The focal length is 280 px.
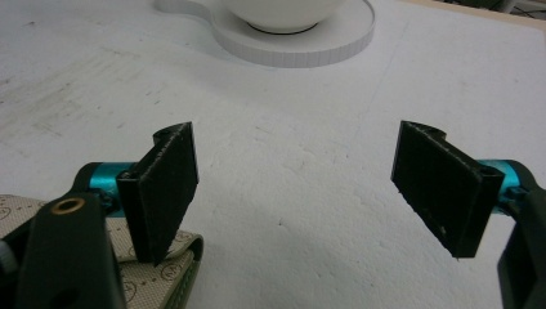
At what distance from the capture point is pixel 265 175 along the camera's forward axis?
0.560 ft

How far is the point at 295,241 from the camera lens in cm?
14.5

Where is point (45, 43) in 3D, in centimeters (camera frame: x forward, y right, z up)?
(27.6, -22.5, 11.2)

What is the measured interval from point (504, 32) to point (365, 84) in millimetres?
183

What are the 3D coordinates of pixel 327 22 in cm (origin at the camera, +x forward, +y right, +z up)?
(26.7, 5.4, 12.7)

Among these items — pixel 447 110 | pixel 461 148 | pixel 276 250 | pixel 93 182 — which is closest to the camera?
pixel 93 182

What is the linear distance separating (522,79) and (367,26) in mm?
137

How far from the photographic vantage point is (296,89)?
22.3 centimetres

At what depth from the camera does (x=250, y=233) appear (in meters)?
0.15

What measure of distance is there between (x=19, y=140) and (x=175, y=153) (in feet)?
0.56

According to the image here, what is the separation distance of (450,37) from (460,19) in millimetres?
48

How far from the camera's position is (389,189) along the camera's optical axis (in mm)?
164

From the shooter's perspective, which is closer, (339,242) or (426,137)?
(426,137)

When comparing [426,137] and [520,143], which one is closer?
[426,137]

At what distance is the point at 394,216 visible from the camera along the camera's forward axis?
0.15 metres

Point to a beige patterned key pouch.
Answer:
(155, 271)

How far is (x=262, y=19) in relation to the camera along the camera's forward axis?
235mm

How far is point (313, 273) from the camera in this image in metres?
0.13
